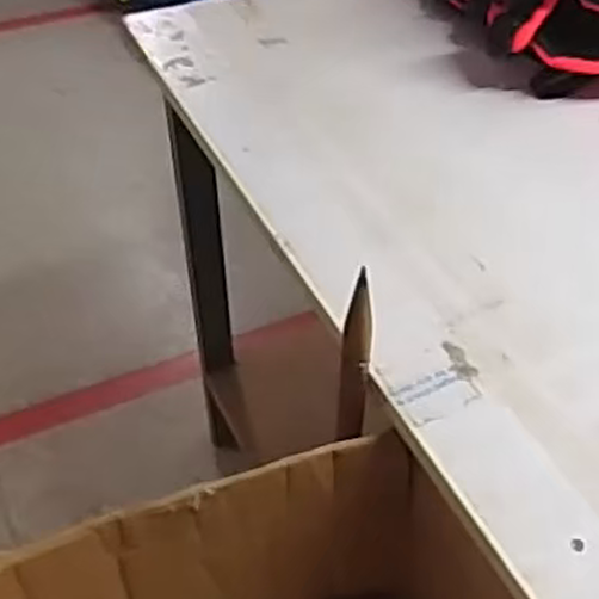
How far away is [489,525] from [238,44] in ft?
2.131

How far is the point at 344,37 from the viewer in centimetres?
103.3

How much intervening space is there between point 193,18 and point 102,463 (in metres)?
0.763

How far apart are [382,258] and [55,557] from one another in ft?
1.114

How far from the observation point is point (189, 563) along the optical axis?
660mm

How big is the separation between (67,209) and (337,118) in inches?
58.92

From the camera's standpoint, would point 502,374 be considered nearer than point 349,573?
Yes

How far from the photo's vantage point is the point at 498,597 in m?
0.583

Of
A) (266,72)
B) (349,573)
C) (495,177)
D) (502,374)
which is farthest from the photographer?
(266,72)

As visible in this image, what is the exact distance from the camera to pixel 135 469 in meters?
1.515

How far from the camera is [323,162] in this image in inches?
33.82

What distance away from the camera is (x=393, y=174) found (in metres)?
0.848

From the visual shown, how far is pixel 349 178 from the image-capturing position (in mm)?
840

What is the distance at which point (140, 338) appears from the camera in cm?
185.4

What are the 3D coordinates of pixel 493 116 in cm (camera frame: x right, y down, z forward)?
(19.9, -18.7, 93.1)

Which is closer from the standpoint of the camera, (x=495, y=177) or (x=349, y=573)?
(x=349, y=573)

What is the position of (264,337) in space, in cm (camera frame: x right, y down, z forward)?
(-5.0, 5.6, 136.5)

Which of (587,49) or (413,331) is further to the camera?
(587,49)

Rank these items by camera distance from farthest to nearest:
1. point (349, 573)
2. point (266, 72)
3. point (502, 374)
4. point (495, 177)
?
point (266, 72), point (495, 177), point (349, 573), point (502, 374)

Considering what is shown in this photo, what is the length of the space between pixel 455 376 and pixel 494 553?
0.144 metres

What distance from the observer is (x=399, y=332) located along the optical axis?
2.303 ft

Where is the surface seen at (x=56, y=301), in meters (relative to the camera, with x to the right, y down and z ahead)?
(-0.512, 0.005, 1.999)

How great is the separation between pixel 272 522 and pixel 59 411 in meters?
0.968
